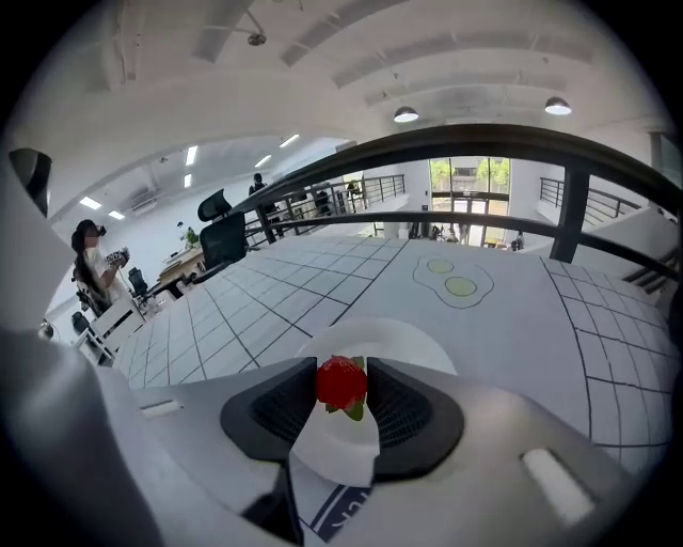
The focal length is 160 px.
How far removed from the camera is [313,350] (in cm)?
16.2

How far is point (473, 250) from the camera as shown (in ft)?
0.887

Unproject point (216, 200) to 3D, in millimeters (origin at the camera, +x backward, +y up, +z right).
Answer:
(-919, 546, -892)

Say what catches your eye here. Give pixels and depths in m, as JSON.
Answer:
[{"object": "round white plate", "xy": [396, 339], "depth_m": 0.153}]

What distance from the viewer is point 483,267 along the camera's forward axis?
21.8 cm

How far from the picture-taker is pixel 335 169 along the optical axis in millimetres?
483

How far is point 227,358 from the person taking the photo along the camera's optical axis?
0.180m

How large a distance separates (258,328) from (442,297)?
0.265 meters

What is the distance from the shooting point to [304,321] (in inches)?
8.58

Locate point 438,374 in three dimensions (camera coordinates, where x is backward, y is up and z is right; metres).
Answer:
(-0.066, -0.049, 0.048)

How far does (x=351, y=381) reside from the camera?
0.292 feet

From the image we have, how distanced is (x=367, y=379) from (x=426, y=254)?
0.275 metres

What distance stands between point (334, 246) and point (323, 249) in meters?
0.031

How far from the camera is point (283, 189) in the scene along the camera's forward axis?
2.268ft

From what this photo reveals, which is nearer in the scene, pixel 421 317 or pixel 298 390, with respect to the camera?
pixel 298 390

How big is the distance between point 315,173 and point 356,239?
1.067ft

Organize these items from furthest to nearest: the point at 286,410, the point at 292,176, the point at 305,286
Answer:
the point at 292,176, the point at 305,286, the point at 286,410

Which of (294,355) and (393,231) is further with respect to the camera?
(393,231)
